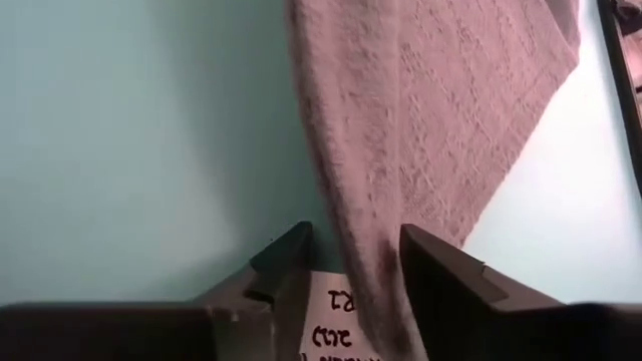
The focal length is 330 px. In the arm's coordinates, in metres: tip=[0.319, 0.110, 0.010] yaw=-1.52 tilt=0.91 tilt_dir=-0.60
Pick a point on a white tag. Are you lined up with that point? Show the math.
White tag: pixel (336, 311)
Where the gripper would land, going straight down: (356, 237)
Error right in the picture ≈ -0.008 m
Error up in the picture ≈ -0.023 m
Picture right, in the arm's axes = (cos(yaw), sin(yaw)) = (cos(-1.52), sin(-1.52)) = (0.051, -0.999)
Picture up, in the arm's axes = (-sin(yaw), cos(yaw)) = (0.999, 0.051)
Move = error right * picture right + error up * picture up = -0.008 * (0.051, -0.999) + (-0.023) * (0.999, 0.051) = (-0.023, 0.007) m
Goal = tip + move = (0.319, 0.110) + (-0.023, 0.007) = (0.296, 0.117) m
Distance to move = sqrt((-0.023)^2 + 0.007^2) = 0.024 m
Lined up (within 0.02 m)? 0.024 >= 0.02, so no
